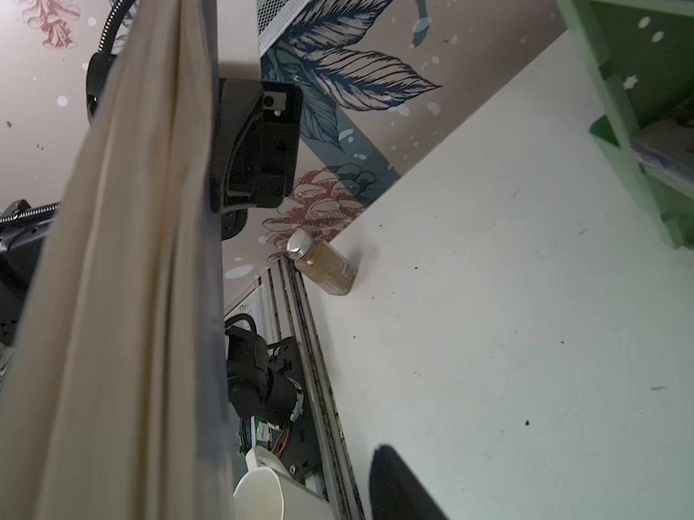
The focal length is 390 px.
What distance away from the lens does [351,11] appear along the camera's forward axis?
609mm

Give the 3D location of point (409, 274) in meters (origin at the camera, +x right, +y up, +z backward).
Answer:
(0.080, -0.018, -0.587)

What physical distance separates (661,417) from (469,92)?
54.0cm

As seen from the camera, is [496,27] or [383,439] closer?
[383,439]

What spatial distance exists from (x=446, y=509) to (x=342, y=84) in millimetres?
567

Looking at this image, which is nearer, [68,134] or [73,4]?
[73,4]

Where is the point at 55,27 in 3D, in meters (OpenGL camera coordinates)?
(-0.430, 0.324, -0.493)

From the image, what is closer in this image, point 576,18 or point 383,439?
point 576,18

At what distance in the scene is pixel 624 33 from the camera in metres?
0.271

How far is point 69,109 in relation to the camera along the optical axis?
555 millimetres

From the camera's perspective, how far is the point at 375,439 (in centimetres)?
48.8

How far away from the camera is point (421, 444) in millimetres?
453

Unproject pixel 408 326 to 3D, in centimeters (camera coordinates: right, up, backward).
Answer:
(7.2, -7.9, -54.3)

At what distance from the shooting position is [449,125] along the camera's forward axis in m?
0.761

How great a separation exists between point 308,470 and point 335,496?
4.7 cm

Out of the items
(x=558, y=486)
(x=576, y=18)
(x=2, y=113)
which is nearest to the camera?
(x=576, y=18)

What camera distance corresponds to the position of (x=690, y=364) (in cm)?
36.8

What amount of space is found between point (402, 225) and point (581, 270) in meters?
0.252

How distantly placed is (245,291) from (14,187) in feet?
1.577

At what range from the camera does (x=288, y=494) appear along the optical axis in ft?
1.261

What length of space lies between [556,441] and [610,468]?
0.038 metres

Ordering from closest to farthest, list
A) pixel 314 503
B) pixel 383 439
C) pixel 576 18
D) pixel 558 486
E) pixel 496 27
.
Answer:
1. pixel 576 18
2. pixel 558 486
3. pixel 314 503
4. pixel 383 439
5. pixel 496 27

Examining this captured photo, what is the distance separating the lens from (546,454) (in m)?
0.388
